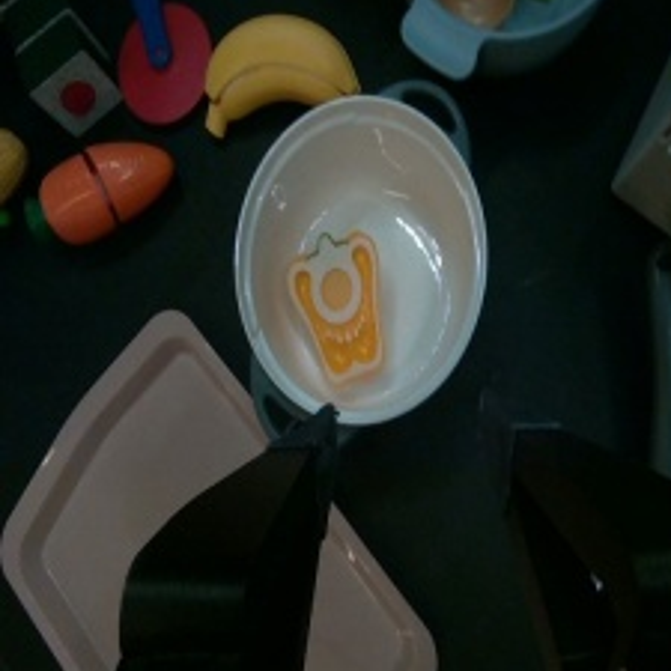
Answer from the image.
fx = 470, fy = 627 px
* **the pink tray depth from viewpoint (centimeters):** 25.5
* **the white bowl at (377,165)_width (centimeters):** 10.9
